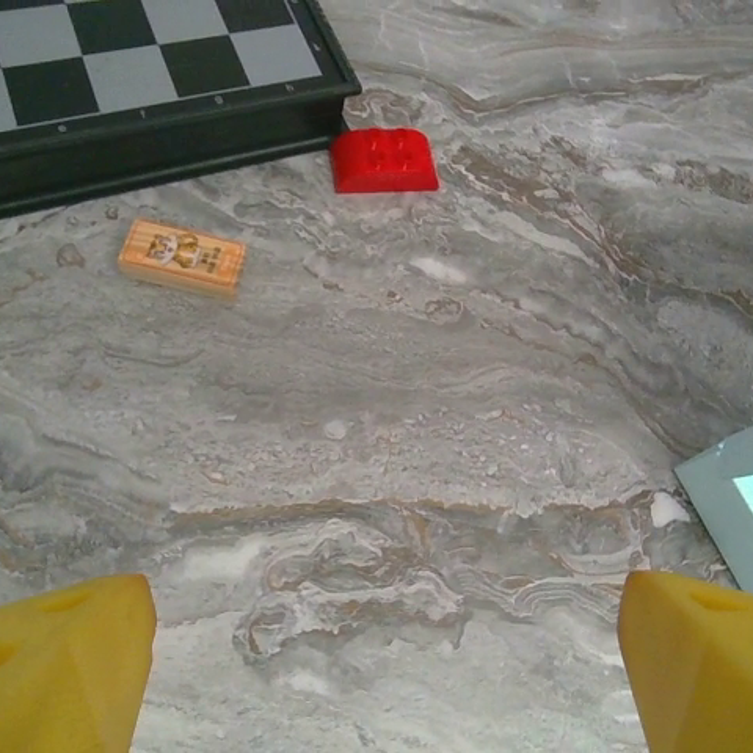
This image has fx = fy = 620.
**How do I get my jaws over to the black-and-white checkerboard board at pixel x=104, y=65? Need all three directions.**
5.9 inches left, then 3.2 inches up, then 11.5 inches forward

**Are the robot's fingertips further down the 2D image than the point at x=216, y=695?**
no

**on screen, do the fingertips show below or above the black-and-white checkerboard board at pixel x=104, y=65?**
below

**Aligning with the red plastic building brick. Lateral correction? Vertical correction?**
0.0 inches right, then 1.3 inches up

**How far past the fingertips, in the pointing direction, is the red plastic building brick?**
12.2 inches

